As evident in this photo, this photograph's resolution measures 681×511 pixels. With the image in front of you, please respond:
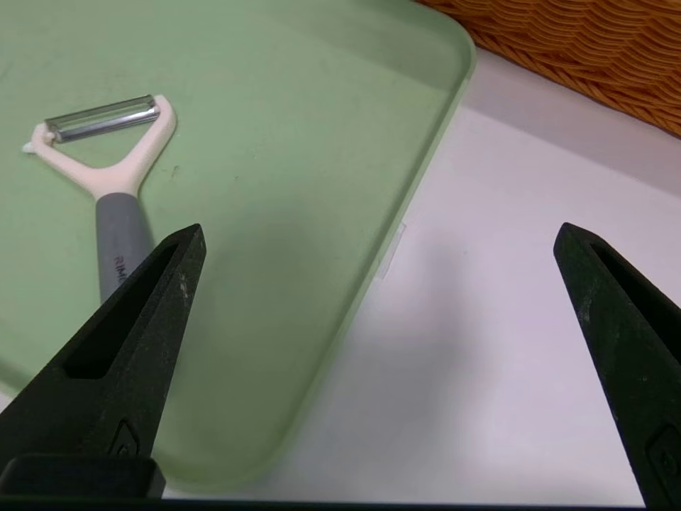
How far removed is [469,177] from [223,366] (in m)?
0.15

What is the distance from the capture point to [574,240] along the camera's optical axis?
0.11m

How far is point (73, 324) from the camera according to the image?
0.19 meters

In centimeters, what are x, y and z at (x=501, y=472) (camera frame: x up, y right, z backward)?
(-8.3, 6.2, -17.5)

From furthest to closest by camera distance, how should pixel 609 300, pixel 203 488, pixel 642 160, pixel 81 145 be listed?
pixel 642 160
pixel 81 145
pixel 203 488
pixel 609 300

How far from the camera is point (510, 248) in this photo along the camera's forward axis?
0.707ft

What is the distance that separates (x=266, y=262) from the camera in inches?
7.98

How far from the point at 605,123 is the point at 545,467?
184mm

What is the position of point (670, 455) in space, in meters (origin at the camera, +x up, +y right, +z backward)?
(-0.033, 0.054, -0.074)

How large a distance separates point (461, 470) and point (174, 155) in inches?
7.43

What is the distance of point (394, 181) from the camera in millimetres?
224

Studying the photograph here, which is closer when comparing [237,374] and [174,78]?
[237,374]

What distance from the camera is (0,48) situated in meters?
0.24

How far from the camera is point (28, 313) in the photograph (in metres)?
0.19

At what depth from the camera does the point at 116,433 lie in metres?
0.07

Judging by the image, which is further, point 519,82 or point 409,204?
point 519,82

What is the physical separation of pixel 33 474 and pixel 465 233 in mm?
193

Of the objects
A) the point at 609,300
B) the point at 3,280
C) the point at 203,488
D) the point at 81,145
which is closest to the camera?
the point at 609,300

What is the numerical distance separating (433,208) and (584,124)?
0.344ft

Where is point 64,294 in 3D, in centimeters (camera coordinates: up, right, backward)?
(-1.6, -11.6, -19.2)

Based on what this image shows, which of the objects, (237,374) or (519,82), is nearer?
(237,374)

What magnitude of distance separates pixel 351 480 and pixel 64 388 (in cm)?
13.1

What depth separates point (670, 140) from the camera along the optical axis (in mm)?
249
